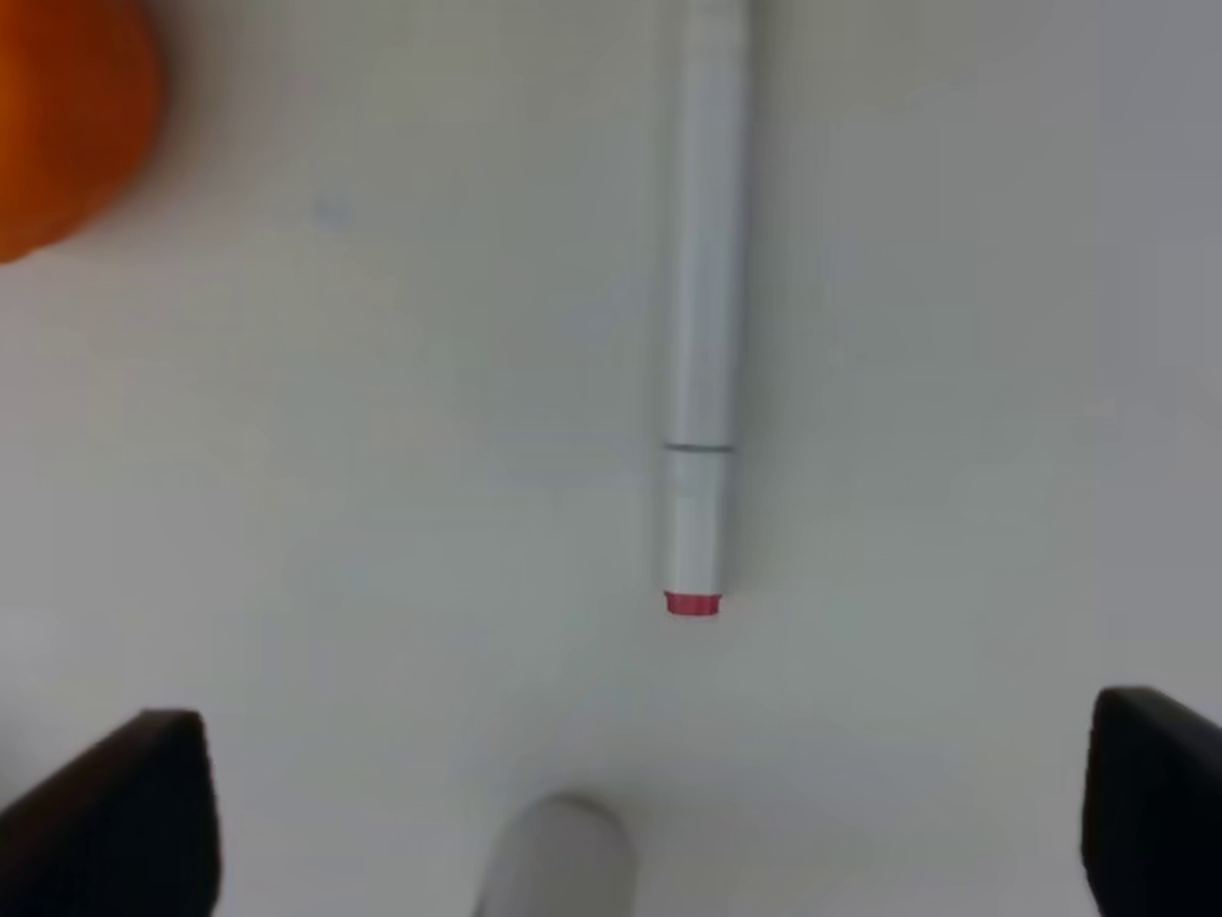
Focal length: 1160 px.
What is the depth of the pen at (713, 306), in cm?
26.5
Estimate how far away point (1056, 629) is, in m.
0.272
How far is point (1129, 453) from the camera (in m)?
0.266
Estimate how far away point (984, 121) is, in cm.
25.5
